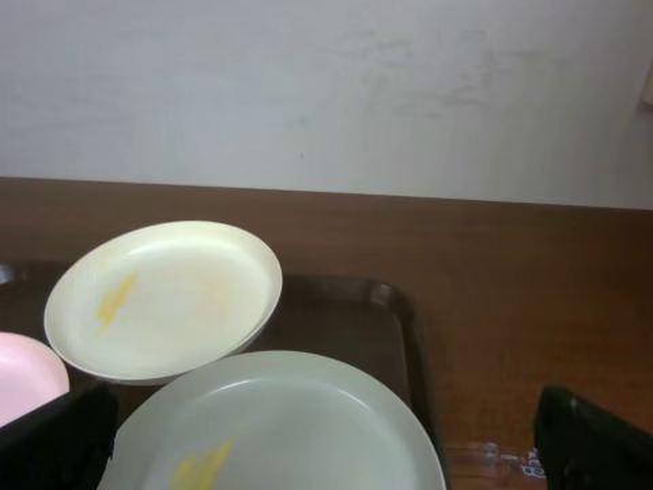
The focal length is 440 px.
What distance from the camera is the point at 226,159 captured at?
0.612 m

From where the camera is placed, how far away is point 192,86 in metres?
0.566

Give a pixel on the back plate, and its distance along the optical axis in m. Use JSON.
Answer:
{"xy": [165, 300], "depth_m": 0.381}

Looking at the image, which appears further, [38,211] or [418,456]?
[38,211]

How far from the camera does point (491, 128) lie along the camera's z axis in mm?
562

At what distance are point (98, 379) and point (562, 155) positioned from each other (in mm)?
576

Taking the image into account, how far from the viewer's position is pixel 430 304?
404 mm

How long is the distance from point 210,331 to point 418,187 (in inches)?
14.46

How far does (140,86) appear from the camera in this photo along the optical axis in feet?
1.875

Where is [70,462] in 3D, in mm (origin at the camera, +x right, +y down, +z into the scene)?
(-47, 40, 80)

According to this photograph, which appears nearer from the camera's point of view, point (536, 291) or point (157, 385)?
point (157, 385)

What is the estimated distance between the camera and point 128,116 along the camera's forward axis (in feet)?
1.945

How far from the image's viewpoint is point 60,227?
51.6cm

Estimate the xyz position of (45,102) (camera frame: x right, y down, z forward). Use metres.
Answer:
(-0.383, -0.194, 0.592)

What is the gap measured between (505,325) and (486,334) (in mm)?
22

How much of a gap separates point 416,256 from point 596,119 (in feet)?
0.983

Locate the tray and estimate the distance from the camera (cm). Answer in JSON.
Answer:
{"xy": [361, 302], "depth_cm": 40.3}

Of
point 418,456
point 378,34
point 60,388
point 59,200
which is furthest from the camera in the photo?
point 59,200

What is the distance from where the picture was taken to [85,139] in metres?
0.614
